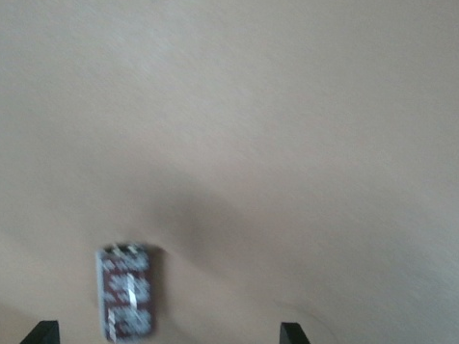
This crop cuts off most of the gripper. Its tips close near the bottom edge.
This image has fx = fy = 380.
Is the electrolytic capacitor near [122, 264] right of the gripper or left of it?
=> Left
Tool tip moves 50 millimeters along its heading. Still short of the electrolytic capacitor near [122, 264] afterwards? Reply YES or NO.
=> NO
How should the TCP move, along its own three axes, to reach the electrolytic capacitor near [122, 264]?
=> Left: 25 millimeters, up: 29 millimeters, forward: 24 millimeters
